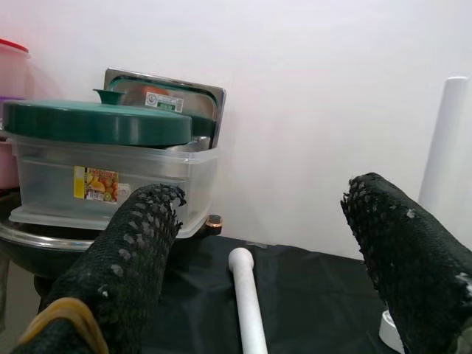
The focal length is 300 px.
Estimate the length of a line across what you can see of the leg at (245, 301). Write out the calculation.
Physical size: about 3.4 cm
Edge pixels: (237, 303), (258, 299)
Apparent size = sqrt((258 - 237)^2 + (303 - 299)^2) = 21 px
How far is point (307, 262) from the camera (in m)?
0.720
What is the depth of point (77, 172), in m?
0.496
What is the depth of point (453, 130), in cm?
41.1
